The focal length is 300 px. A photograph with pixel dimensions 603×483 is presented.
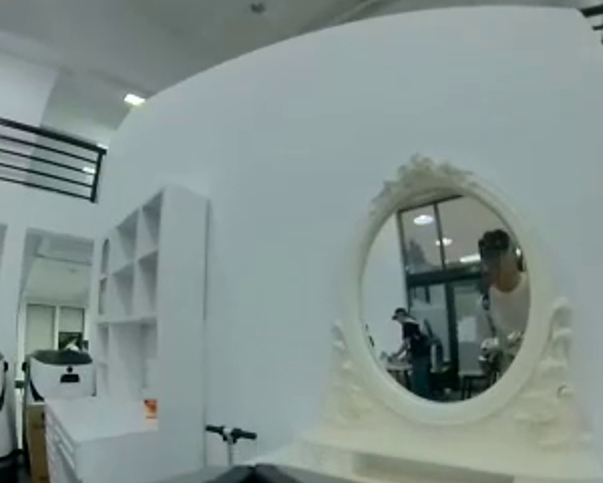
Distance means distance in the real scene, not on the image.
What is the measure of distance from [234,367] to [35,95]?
430.4cm

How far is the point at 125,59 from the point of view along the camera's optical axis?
12.345 ft

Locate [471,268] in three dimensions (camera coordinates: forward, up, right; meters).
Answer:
(0.747, -0.055, 0.438)

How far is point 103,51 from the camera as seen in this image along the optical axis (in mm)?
3468

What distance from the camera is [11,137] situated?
7.933 feet

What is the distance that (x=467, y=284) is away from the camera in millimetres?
742

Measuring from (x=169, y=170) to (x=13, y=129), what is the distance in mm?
2420

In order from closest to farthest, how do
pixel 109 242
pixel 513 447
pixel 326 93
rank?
pixel 513 447 → pixel 326 93 → pixel 109 242

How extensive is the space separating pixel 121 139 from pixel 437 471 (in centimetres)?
373.4

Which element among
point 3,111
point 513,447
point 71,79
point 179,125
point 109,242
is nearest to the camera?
point 513,447

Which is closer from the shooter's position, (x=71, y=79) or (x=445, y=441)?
(x=445, y=441)

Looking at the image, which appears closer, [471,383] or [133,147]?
[471,383]

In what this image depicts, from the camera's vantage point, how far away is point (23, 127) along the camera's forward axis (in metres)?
2.51

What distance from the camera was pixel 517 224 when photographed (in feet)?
2.24

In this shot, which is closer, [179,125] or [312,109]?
[312,109]

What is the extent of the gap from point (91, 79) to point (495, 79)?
16.060 feet

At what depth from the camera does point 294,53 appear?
1408 mm

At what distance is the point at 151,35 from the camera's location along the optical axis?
375.0 centimetres

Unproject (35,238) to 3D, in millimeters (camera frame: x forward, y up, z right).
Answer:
(2592, 176, -2842)

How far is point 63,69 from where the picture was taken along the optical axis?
3.33 metres

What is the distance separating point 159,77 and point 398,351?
5.15 m

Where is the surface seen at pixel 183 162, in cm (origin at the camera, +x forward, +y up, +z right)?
(181.2, 51.2, -71.0)

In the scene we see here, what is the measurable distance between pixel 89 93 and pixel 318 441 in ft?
17.15
